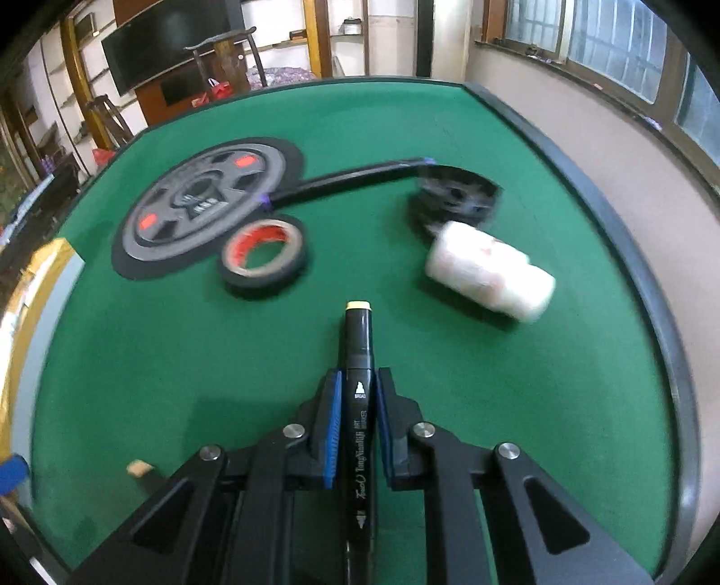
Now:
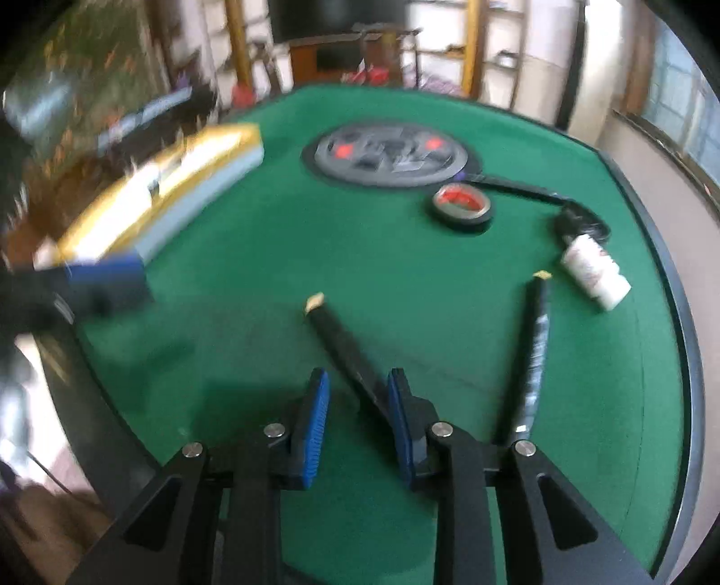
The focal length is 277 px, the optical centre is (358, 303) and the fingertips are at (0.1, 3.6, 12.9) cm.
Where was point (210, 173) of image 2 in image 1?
[38, 316]
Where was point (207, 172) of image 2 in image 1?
[34, 320]
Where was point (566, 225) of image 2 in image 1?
[424, 211]
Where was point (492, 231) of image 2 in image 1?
[318, 265]
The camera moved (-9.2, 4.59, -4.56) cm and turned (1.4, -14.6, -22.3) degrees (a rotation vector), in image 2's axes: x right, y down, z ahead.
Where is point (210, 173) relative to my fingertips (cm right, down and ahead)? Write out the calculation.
Same point in image 1: (38, 316)
Lens distortion: too large to triangulate
Depth ≈ 24.4 cm
Right of the camera ≈ -16.0 cm
Down from the camera ≈ -14.0 cm
From the fingertips = (right, down, depth) - fingertips = (-16.0, -14.0, 24.4) - (0.1, 3.6, 12.9) = (-16.1, -17.6, 11.5) cm
Between the fingers? no
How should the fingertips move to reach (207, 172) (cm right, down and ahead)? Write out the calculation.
Same point in image 1: (34, 320)
Lens distortion: too large to triangulate
Depth ≈ 23.9 cm
Right of the camera ≈ -16.1 cm
Down from the camera ≈ -13.9 cm
From the fingertips = (right, down, depth) - fingertips = (-16.1, -13.9, 23.9) - (0.1, 3.6, 12.9) = (-16.2, -17.5, 11.0) cm
Between the fingers? no
